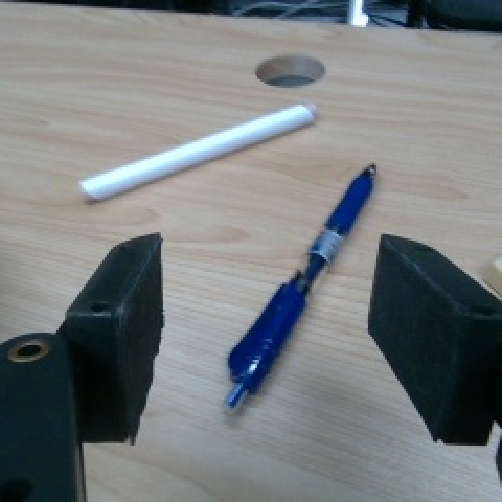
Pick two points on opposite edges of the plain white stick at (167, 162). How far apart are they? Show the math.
Physical span ≈ 14.3 cm
Opposite edges: (82, 194), (314, 109)
Span in the image = √((314 - 82)² + (194 - 109)²) = 247 px
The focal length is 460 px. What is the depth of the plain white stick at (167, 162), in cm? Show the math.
Depth = focal length × physical span / span in the image = 460 × 14.3 / 247 = 26.6 cm
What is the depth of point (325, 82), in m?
0.311
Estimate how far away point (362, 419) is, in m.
0.157
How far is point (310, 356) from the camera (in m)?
0.175
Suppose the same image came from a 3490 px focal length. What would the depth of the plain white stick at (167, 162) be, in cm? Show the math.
Depth = focal length × physical span / span in the image = 3490 × 14.3 / 247 = 202.1 cm
